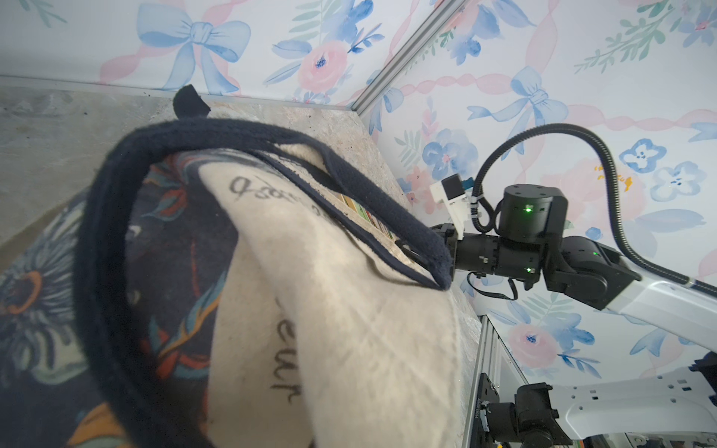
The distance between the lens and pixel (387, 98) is 73 centimeters.
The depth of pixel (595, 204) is 57 centimeters.
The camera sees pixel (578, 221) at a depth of 59 centimeters.
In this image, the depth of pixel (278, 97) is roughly 52 centimeters.
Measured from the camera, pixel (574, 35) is 52 centimeters away.
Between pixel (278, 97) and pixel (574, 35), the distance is 62 centimeters.
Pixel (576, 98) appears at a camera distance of 54 centimeters.
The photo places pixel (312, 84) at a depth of 55 centimeters.
